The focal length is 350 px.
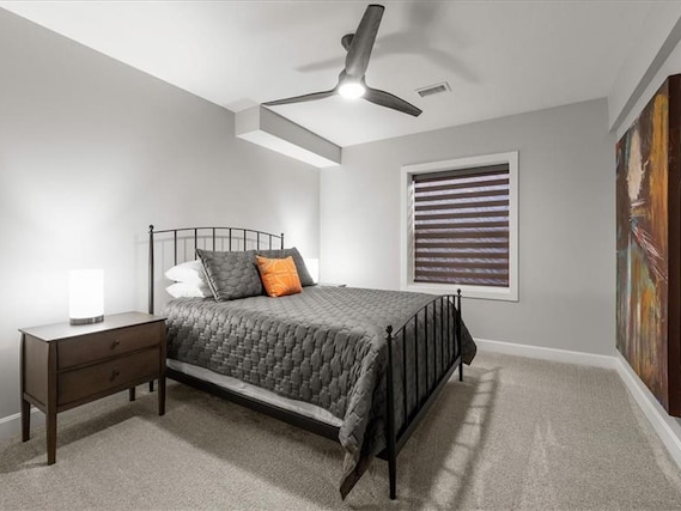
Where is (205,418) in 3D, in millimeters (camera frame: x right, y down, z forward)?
(-909, 1095, 2361)

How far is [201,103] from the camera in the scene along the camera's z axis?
338 cm

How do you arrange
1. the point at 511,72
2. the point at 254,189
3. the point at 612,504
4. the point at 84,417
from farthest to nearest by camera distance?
1. the point at 254,189
2. the point at 511,72
3. the point at 84,417
4. the point at 612,504

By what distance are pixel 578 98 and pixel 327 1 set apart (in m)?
2.69

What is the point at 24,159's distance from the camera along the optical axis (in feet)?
7.33

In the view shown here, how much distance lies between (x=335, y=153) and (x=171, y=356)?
10.8 feet

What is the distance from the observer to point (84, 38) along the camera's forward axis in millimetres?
2466

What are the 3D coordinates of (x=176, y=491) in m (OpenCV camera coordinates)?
(-0.78, 1.12, 1.67)

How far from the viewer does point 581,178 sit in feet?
11.3

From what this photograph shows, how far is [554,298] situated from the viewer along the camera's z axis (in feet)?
11.8

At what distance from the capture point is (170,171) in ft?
10.2

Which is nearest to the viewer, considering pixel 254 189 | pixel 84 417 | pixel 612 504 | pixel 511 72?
pixel 612 504

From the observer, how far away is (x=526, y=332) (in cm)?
372

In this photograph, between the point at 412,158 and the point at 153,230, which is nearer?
the point at 153,230

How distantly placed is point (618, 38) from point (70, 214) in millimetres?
4024

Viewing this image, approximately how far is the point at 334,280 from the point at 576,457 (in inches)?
136

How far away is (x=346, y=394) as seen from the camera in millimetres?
1708

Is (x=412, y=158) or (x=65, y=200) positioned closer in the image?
(x=65, y=200)

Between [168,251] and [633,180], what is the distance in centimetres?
378

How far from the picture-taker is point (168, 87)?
3087mm

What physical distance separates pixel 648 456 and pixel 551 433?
46 cm

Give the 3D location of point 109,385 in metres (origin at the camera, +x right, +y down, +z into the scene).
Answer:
(-1.40, 0.79, 2.12)
